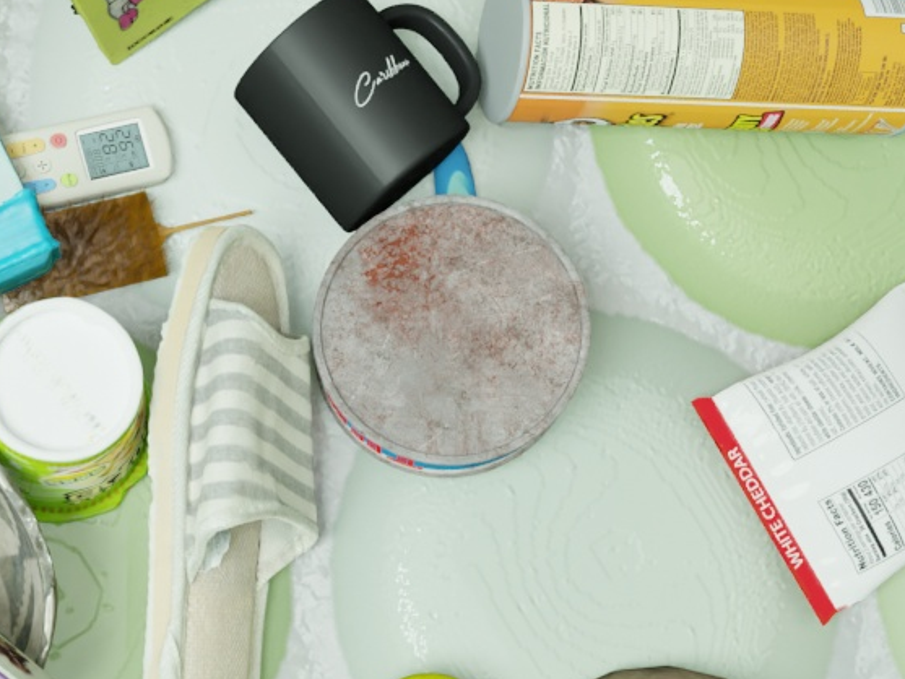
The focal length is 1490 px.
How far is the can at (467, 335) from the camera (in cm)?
72.0
